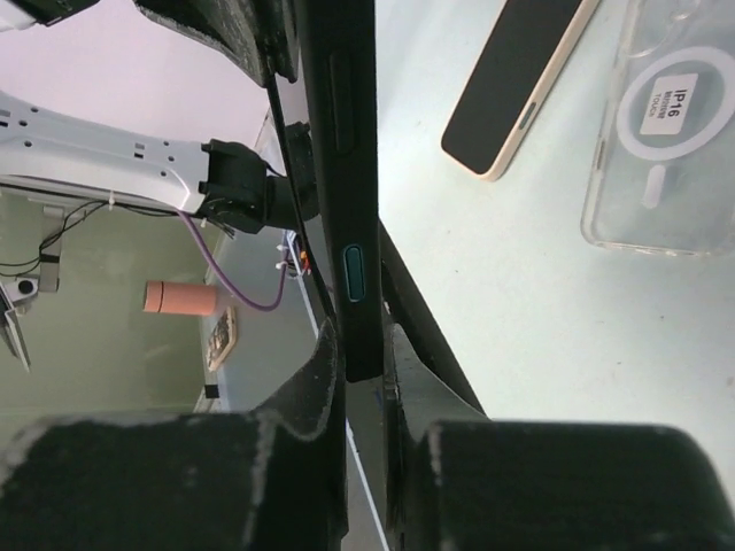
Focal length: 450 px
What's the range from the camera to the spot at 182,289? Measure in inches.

36.1 inches

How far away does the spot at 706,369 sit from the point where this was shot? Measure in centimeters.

20.8 centimeters

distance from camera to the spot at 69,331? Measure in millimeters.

1295 millimeters

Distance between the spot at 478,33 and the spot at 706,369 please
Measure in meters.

0.297 meters

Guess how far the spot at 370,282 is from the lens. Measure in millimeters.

100 millimeters

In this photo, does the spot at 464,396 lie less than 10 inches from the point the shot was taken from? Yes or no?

no

